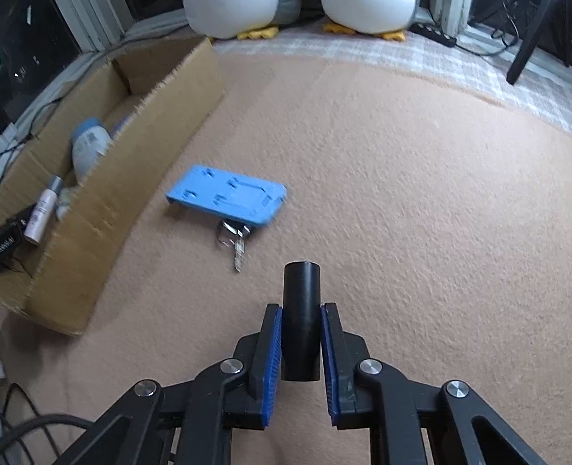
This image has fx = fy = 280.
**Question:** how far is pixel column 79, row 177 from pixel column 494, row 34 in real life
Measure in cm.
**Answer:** approx. 50.2 centimeters

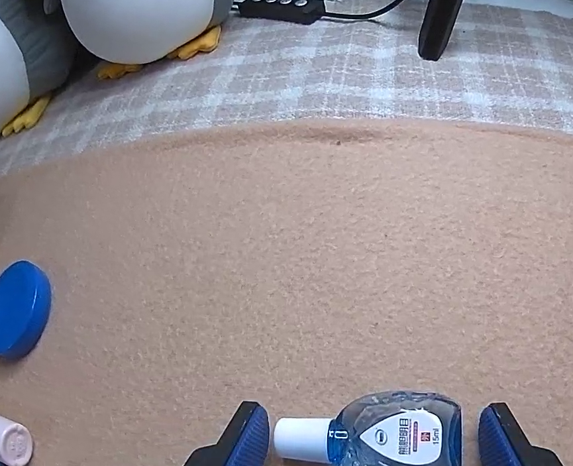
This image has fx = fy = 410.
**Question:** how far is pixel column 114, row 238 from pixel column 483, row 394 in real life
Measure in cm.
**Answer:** approx. 17.4 centimeters

